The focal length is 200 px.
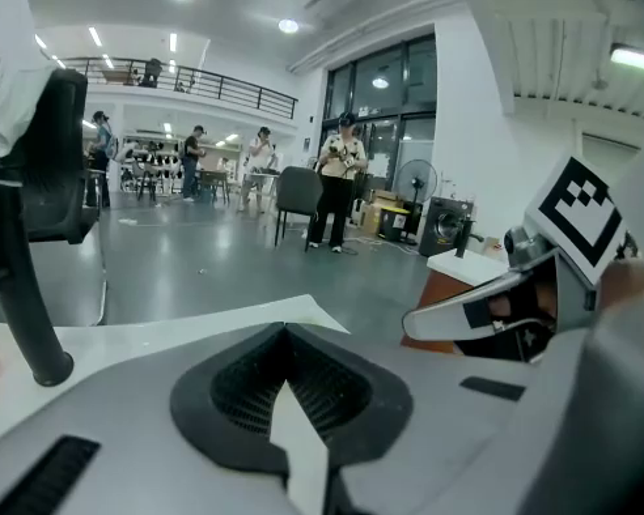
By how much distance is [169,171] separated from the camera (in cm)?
353.9

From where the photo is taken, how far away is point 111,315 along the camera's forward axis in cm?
58.2

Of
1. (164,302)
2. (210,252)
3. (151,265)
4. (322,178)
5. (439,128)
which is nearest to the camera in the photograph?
(164,302)

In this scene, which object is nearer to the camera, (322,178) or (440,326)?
(440,326)

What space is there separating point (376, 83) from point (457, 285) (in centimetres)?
509.5

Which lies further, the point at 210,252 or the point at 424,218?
the point at 424,218

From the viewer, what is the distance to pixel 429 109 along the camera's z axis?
2.909 meters

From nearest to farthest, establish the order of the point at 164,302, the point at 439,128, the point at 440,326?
the point at 440,326 < the point at 164,302 < the point at 439,128

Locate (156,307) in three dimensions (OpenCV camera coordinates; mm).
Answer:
(-786, 280, 752)

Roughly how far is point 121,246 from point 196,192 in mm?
2967

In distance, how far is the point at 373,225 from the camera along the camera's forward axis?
3354 mm

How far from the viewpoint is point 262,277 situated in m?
1.326

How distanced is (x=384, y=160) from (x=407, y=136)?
27.41 inches

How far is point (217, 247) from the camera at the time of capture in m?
1.620

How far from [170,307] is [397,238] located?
3155mm

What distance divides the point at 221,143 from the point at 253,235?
417.1 centimetres

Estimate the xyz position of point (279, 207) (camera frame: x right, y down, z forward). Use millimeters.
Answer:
(-385, -462, 1728)

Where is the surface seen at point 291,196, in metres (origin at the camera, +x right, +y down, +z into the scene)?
(-0.268, -0.546, 1.689)

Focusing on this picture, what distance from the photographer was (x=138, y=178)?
9.557 ft

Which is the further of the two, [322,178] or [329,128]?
[329,128]

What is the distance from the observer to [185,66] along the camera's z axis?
2958 mm

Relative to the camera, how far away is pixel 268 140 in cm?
306.1

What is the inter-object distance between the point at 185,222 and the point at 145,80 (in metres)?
4.534
